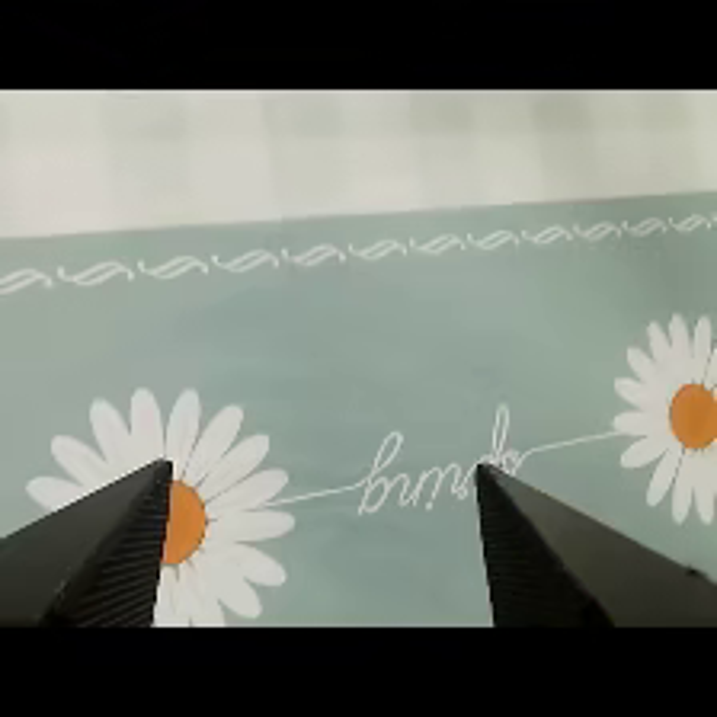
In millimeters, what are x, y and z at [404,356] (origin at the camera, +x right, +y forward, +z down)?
(36, 389, -7)

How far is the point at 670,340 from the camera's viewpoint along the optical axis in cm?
45.1

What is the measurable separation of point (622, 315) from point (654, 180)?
3.39 inches

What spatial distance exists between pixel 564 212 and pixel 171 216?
0.719 feet

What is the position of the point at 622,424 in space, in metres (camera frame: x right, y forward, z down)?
(0.163, 0.433, 0.030)

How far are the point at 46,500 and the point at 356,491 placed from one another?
141mm

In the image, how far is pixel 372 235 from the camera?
0.39 m

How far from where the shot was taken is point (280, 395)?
0.36 metres

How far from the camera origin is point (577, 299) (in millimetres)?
429

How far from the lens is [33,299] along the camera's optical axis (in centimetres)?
32.7

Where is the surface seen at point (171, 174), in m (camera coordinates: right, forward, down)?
(-0.075, 0.353, -0.090)

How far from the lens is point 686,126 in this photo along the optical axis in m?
0.47

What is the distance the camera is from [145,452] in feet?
1.11

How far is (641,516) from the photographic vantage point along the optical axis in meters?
0.43

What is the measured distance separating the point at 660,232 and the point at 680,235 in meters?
0.01

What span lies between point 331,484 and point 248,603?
0.07m

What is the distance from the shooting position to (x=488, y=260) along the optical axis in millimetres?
411

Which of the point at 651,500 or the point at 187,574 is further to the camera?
the point at 651,500

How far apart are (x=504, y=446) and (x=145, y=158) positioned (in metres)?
0.23

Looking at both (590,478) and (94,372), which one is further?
(590,478)

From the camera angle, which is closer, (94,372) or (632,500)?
(94,372)
